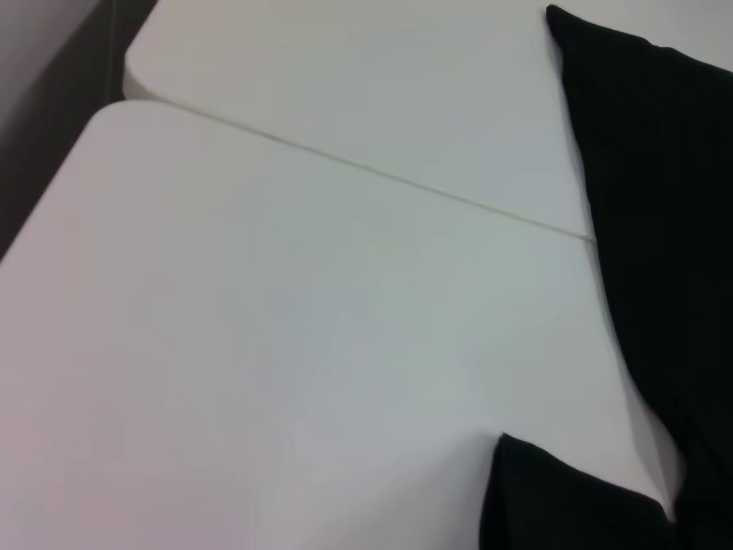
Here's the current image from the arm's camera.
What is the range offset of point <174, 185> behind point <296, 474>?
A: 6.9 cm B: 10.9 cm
A
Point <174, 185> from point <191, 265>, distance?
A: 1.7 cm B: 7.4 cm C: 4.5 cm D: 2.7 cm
C
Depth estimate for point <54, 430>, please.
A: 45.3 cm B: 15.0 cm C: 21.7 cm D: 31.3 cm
C
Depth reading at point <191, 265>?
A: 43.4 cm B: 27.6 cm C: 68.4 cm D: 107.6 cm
B
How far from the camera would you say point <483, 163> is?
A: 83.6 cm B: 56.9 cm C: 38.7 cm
C
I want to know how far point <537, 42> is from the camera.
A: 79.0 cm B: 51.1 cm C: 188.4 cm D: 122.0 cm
B
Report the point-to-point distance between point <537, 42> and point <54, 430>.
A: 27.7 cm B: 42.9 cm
B
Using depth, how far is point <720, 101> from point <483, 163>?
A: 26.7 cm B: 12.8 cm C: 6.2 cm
A
